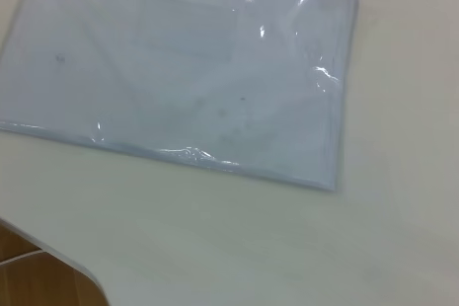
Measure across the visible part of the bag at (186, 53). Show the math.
Physical span ≈ 31.3 cm
Edge pixels: (10, 27), (344, 78)
Span in pixels = √((344 - 10)² + (78 - 27)²) = 338 px
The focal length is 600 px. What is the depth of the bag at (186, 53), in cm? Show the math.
Depth = focal length × physical span / span in pixels = 600 × 31.3 / 338 = 55.6 cm
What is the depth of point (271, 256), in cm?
48.1
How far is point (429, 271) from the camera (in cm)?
48.3
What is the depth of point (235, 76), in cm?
55.1
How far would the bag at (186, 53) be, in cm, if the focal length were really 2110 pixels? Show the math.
Depth = focal length × physical span / span in pixels = 2110 × 31.3 / 338 = 195.4 cm
